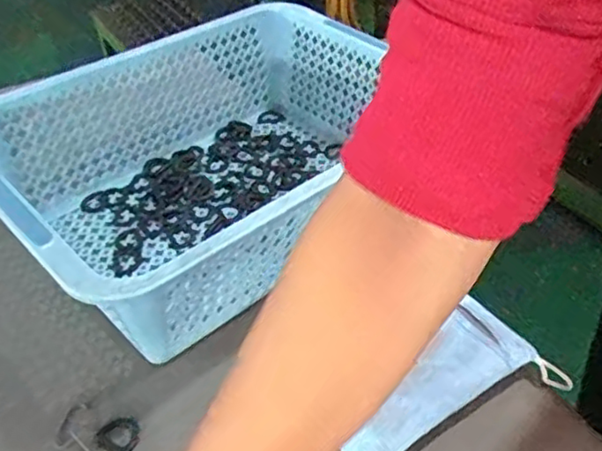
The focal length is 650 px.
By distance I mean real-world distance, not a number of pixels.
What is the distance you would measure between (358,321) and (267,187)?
1.323 ft

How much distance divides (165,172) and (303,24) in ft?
0.760

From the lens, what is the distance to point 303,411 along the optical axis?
28.2 centimetres

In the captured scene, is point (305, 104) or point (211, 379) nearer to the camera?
point (211, 379)

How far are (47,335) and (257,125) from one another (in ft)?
1.124

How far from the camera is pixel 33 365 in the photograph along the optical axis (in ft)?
1.710

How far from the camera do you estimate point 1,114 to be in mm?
589

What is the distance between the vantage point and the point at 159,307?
1.460 feet

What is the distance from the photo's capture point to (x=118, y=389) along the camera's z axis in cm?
50.0

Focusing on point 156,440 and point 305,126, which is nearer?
point 156,440

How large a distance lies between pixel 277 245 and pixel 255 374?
22.8 cm

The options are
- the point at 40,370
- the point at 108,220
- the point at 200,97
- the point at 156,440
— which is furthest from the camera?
the point at 200,97

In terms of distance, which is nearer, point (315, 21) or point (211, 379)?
point (211, 379)

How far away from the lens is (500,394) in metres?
0.476

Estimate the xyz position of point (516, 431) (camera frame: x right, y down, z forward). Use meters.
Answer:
(0.152, 0.145, 0.454)

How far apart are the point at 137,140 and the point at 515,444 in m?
0.469

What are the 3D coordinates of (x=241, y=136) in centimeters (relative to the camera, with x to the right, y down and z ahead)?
(-6.8, -10.3, 75.1)

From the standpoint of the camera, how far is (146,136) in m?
0.697

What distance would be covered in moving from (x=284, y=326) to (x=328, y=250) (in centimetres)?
3.8

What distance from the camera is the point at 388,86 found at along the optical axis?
284 millimetres

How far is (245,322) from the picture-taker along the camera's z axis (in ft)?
1.759

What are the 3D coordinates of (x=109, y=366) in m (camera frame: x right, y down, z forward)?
(-0.147, 0.109, 0.517)

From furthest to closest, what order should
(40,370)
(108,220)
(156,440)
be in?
(108,220), (40,370), (156,440)
